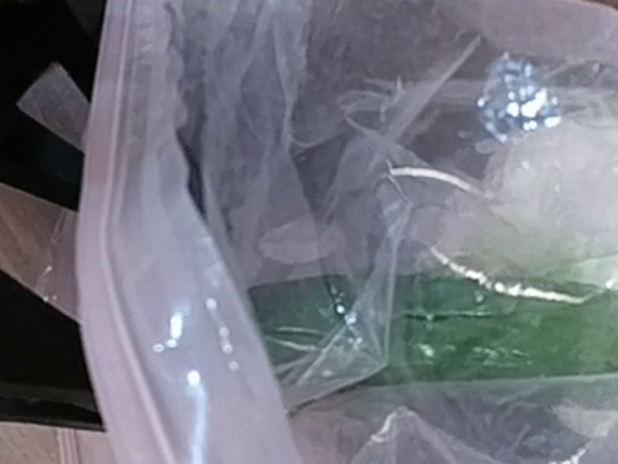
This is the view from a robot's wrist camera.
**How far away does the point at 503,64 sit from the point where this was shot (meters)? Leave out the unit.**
0.248

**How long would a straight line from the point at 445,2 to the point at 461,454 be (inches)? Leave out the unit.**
7.4

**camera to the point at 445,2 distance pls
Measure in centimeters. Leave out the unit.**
24.7

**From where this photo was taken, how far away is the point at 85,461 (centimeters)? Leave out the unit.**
21.9

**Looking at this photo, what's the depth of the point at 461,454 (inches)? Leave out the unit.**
8.5

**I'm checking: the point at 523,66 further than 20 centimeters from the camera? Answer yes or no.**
Yes

